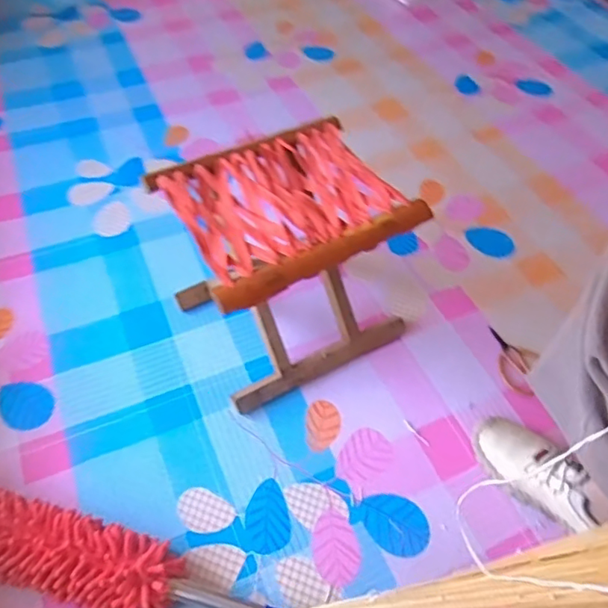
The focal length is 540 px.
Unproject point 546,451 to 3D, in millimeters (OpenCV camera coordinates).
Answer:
(297, 181, 664)

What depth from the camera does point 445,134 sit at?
111.4cm

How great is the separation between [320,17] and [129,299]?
0.935 m

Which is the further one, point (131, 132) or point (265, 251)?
point (131, 132)

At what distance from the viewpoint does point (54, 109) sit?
1.123 meters

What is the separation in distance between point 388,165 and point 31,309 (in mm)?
698

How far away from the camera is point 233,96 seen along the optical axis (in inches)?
47.29

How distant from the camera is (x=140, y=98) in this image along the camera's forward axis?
1.160 metres

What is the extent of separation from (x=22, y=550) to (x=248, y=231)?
422 mm

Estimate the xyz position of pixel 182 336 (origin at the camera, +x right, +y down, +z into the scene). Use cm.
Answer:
(-18.5, 4.9, 82.5)

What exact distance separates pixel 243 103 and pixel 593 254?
2.522 ft

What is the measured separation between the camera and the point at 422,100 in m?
1.181

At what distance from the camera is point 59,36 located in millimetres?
1293

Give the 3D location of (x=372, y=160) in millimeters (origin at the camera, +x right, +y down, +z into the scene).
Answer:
(137, -288, 1086)

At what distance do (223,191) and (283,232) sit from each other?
10.2cm

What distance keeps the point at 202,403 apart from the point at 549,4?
1.346 m

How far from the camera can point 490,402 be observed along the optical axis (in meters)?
0.769

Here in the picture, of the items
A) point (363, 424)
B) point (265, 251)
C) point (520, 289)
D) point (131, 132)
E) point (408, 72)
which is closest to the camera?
point (265, 251)

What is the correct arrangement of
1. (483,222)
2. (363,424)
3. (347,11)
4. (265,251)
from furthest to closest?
1. (347,11)
2. (483,222)
3. (363,424)
4. (265,251)

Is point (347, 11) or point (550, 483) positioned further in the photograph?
point (347, 11)

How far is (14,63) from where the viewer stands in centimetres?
121.8

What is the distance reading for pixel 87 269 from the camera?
893mm

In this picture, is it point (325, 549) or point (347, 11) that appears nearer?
point (325, 549)
